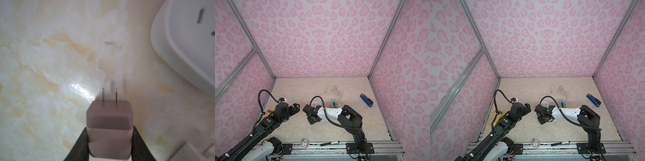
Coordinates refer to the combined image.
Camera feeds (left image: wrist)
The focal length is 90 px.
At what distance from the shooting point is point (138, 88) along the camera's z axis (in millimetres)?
94

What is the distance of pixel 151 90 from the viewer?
3.65 inches

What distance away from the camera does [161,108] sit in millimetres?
95

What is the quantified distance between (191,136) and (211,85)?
0.07m

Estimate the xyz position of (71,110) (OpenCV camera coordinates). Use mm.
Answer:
(-43, 34, 109)

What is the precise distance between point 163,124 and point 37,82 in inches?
5.91

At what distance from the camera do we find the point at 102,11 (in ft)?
0.28

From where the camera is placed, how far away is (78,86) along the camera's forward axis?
0.336 feet

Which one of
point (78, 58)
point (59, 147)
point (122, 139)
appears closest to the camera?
point (122, 139)

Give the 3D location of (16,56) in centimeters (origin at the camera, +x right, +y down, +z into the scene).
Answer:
(-10.4, -2.6, 10.6)

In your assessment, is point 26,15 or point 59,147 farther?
point 59,147

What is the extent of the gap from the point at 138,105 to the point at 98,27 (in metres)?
0.09

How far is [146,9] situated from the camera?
0.08 meters

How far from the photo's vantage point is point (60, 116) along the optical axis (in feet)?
0.37

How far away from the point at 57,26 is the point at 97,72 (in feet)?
0.20

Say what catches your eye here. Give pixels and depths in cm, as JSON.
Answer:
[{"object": "worktop", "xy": [37, 69], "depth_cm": 10.5}, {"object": "mauve plug", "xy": [109, 115], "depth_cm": 7.4}]

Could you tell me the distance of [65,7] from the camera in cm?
8.9
